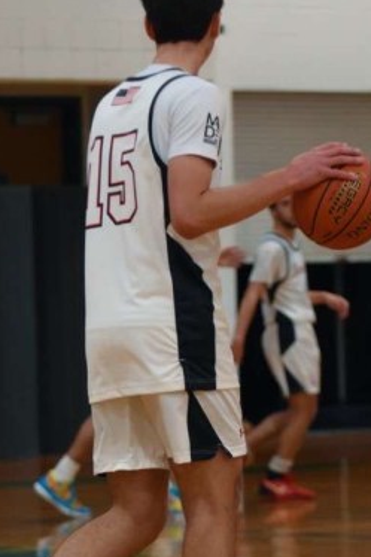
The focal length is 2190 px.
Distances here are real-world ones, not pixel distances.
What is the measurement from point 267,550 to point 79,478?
5.40 metres

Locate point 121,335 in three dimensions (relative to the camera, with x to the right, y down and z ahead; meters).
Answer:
(-0.18, 0.16, 6.21)

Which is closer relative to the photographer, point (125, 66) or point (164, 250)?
point (164, 250)

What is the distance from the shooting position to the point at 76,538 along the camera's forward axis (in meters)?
6.22

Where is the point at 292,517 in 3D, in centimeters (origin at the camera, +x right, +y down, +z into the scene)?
(64, 143, 1302)

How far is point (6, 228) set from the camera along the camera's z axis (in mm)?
18945

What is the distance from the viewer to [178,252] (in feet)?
20.3

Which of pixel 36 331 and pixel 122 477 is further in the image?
pixel 36 331

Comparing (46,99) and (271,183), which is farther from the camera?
(46,99)

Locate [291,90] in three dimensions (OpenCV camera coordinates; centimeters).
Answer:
(101, -179, 2086)

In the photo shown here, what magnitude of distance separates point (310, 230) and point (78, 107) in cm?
1429

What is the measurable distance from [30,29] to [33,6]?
190 mm

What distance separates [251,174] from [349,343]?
207 centimetres

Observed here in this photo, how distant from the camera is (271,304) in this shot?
1453 centimetres

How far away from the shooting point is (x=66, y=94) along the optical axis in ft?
67.1

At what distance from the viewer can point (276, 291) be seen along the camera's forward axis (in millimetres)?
14488

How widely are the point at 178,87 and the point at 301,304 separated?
8.34 m

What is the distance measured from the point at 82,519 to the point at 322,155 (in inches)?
286

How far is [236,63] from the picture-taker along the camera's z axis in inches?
803

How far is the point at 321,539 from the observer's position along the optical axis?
11.7m

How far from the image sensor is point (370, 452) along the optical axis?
18573 millimetres
